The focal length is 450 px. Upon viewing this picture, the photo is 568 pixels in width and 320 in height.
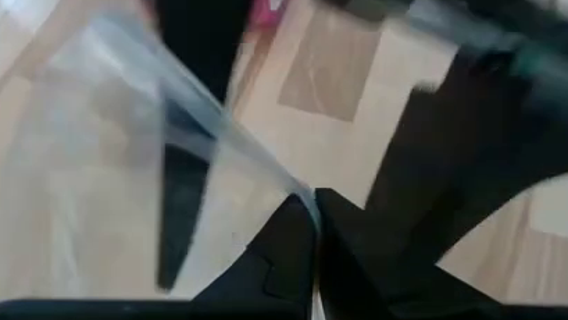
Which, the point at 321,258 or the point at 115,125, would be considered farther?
the point at 115,125

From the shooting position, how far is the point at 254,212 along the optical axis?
224 mm

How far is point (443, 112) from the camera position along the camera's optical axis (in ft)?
0.393

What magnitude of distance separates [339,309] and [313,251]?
0.036ft

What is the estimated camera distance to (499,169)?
10.1 cm

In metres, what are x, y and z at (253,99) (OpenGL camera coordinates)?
(-0.018, 0.034, -0.253)

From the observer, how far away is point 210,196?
0.748ft

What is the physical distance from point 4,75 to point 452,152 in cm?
28.9

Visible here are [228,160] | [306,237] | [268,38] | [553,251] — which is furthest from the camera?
[268,38]

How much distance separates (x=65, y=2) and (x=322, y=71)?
0.197 m

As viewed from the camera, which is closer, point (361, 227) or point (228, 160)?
point (361, 227)

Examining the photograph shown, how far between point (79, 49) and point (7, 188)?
100mm

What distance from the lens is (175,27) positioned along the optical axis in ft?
0.268

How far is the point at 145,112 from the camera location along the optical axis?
0.843 ft

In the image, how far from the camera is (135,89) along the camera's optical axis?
0.870ft

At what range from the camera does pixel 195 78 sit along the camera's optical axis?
9.1 cm

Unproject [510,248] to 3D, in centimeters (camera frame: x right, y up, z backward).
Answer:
(9.9, -3.8, -20.4)

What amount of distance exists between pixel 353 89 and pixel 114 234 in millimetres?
148

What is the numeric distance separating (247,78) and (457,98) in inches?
6.34

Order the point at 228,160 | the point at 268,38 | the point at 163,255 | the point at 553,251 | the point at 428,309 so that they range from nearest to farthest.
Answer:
1. the point at 428,309
2. the point at 163,255
3. the point at 553,251
4. the point at 228,160
5. the point at 268,38

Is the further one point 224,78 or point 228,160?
point 228,160

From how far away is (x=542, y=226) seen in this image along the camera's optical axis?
207 mm

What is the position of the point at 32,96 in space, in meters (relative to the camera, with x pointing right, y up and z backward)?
(-0.159, 0.040, -0.272)
